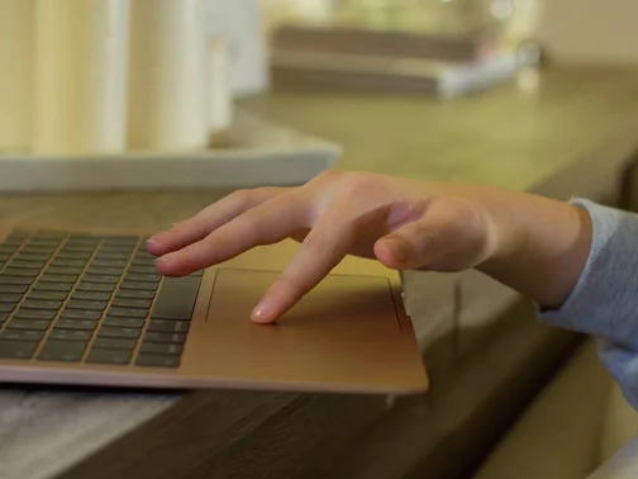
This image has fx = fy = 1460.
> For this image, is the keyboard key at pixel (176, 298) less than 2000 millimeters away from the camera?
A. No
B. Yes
B.
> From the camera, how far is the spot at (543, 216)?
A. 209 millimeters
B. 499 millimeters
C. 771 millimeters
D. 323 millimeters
C.
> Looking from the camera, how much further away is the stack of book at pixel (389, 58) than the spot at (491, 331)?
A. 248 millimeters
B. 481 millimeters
B.
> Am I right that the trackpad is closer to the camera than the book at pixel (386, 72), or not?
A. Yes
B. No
A.
